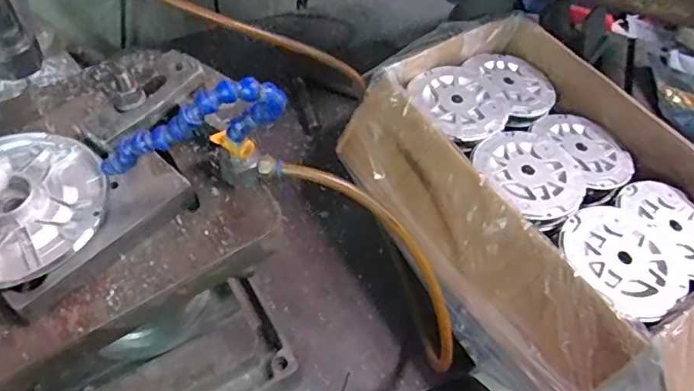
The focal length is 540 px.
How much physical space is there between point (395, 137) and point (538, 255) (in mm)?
230

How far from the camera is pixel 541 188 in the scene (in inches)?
25.86

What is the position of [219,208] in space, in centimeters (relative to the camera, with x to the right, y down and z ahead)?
(-10.8, 1.1, 45.8)

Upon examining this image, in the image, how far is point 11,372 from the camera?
383 millimetres

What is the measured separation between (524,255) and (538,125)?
23.3 centimetres

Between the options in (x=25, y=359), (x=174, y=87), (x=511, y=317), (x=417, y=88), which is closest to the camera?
(x=25, y=359)

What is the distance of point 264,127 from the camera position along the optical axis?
3.050 feet

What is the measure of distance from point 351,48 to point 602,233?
27.01 inches

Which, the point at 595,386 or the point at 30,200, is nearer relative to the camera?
the point at 30,200

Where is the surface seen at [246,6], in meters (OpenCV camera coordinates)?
(-0.243, -0.454, 1.292)

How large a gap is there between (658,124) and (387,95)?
34.4cm

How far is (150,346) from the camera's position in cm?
61.7

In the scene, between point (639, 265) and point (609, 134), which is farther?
point (609, 134)

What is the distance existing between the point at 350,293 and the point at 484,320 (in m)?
0.220

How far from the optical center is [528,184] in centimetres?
66.0

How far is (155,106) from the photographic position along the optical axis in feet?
1.532

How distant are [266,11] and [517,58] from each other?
2.438 feet

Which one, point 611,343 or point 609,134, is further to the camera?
point 609,134

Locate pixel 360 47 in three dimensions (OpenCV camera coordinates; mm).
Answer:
(29, -314, 1143)

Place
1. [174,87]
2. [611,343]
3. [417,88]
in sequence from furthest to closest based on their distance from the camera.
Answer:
[417,88]
[611,343]
[174,87]

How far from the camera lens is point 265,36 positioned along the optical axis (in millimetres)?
583

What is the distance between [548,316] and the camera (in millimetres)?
572

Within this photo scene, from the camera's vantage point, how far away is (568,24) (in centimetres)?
99.9
